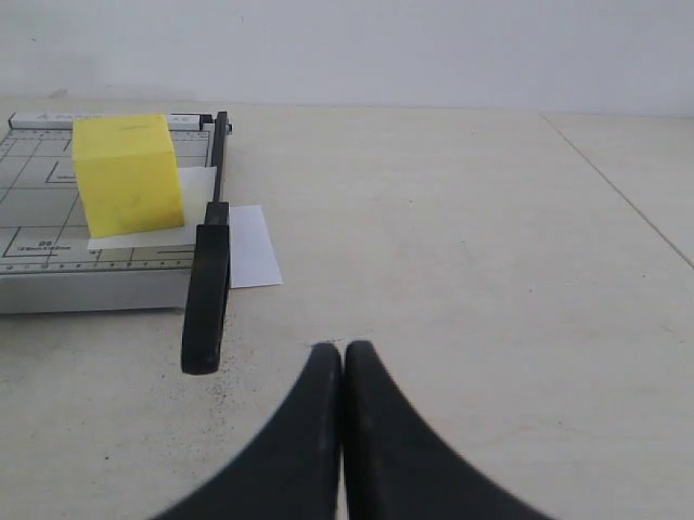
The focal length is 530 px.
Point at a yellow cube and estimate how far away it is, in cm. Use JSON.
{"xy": [124, 156], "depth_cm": 33.8}
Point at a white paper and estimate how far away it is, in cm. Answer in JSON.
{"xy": [254, 262], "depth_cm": 41.3}
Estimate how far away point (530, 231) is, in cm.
47.5
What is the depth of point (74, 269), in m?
0.34
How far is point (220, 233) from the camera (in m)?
0.33
